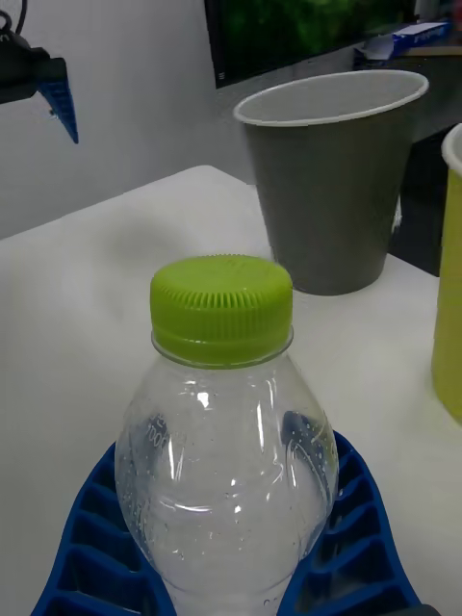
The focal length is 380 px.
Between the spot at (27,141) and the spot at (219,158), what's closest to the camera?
the spot at (27,141)
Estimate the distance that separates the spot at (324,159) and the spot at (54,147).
1.52 m
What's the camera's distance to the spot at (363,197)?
0.41 m
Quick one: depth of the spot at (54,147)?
1.55 m
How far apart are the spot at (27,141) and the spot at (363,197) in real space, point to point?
1.53 m
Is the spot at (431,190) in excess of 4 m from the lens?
no
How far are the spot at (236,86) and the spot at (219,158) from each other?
0.34 m
